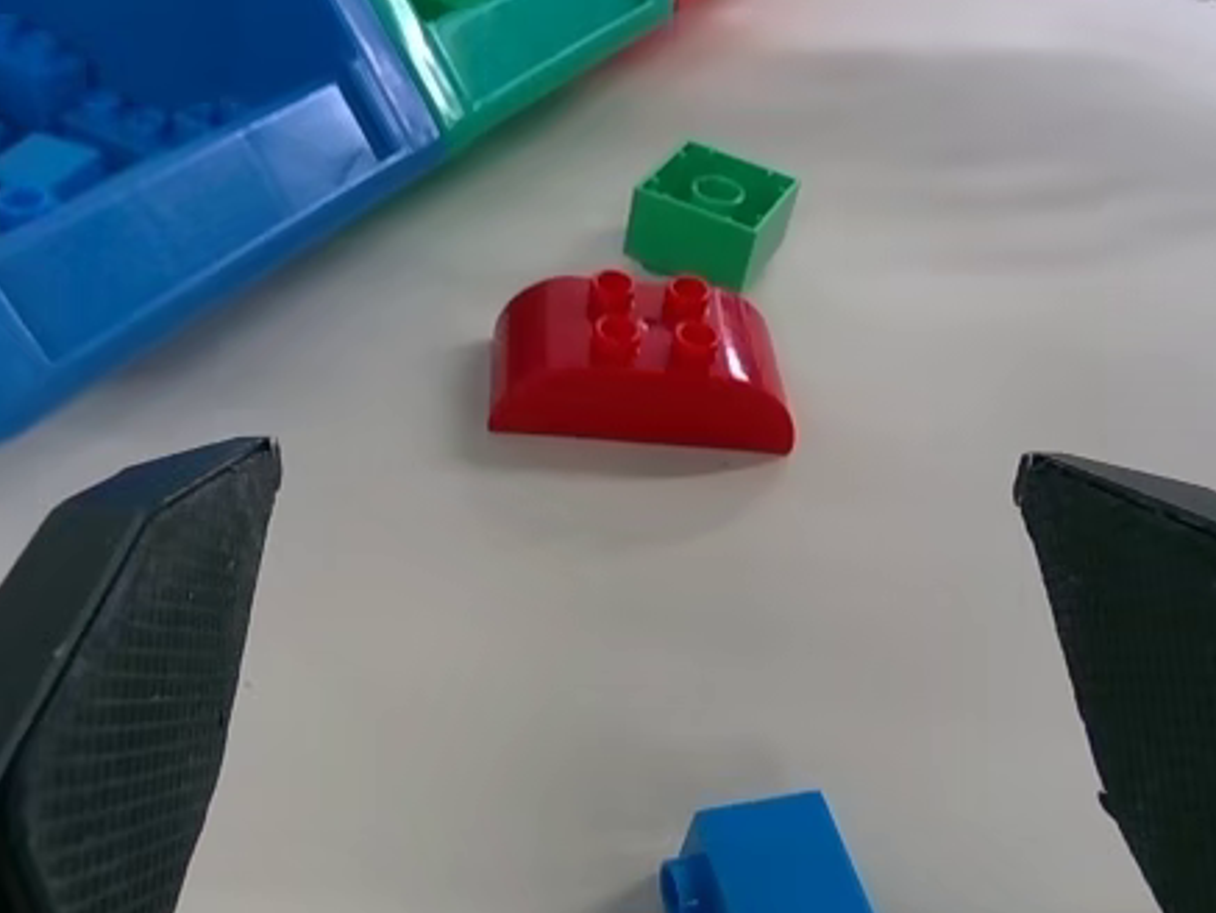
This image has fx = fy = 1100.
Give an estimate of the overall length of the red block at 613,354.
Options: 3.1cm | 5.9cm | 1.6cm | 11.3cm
5.9cm

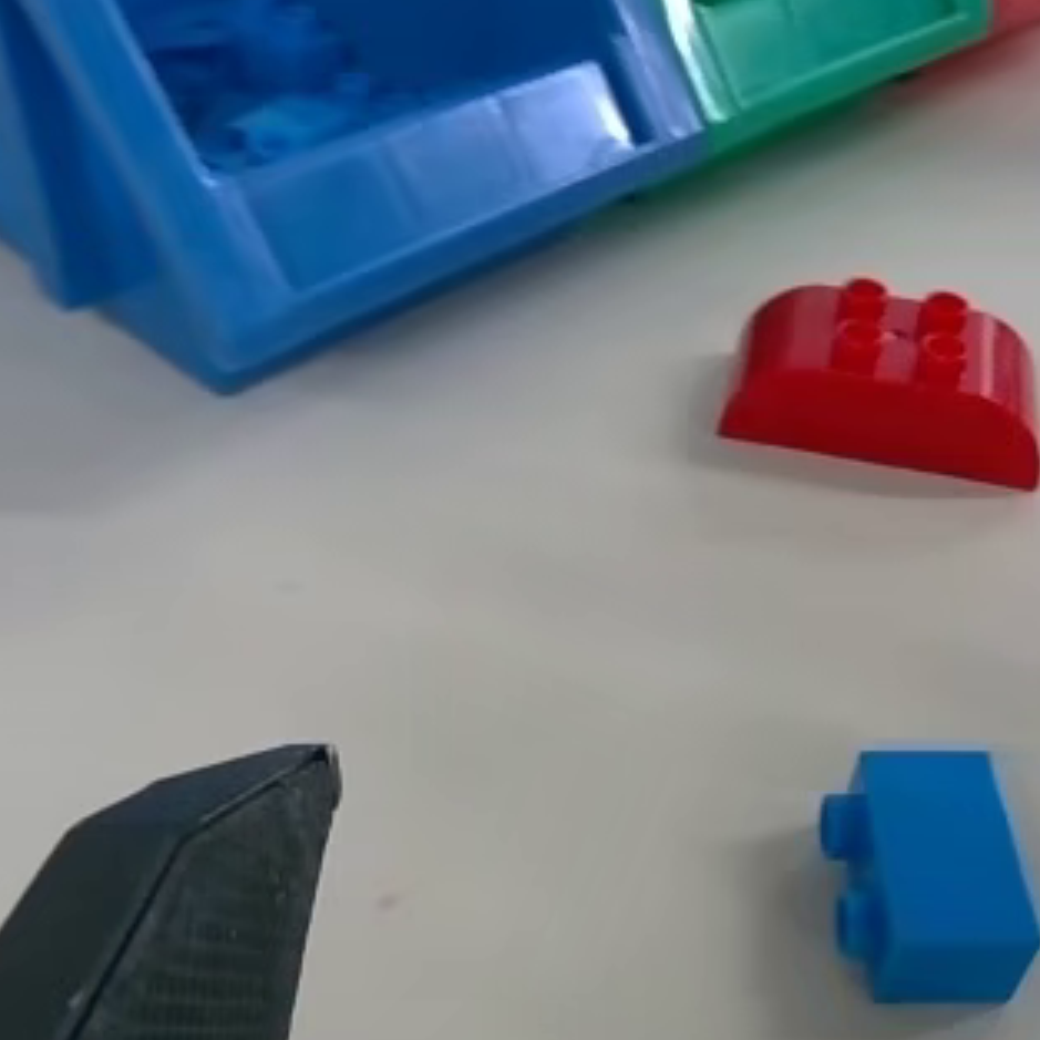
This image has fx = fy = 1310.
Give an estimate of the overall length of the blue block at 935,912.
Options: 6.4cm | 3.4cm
3.4cm

